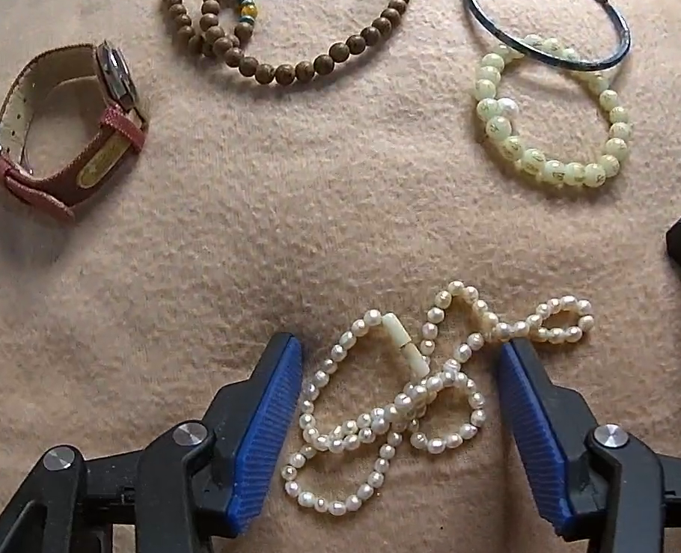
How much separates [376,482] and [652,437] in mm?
84

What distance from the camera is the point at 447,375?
11.3 centimetres

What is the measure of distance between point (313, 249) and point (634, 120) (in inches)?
4.88

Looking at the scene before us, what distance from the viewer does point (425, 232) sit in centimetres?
12.7

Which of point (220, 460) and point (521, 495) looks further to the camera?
point (521, 495)

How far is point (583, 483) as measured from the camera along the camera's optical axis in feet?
0.220

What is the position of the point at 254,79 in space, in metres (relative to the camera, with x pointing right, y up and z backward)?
(-0.030, 0.063, -0.140)

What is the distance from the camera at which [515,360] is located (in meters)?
0.104

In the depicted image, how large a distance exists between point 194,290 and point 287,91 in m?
0.068

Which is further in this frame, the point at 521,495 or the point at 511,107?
the point at 511,107

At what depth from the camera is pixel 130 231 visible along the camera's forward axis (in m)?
0.128

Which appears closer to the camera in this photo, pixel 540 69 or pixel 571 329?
pixel 571 329

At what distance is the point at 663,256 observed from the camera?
0.407ft

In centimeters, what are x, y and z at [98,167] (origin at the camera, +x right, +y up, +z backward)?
(-7.4, 3.0, -12.2)

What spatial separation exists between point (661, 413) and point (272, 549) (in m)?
0.120

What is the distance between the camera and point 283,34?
14.5cm

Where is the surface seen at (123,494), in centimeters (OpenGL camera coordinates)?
(-4.0, -4.0, -7.1)

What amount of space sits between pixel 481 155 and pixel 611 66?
7.5 centimetres

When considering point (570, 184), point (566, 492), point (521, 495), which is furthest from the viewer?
point (570, 184)

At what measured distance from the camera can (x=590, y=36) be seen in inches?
5.72

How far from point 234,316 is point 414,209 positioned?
0.058 metres

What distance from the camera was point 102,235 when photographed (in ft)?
0.419

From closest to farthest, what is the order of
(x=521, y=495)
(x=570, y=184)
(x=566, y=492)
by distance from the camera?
(x=566, y=492), (x=521, y=495), (x=570, y=184)
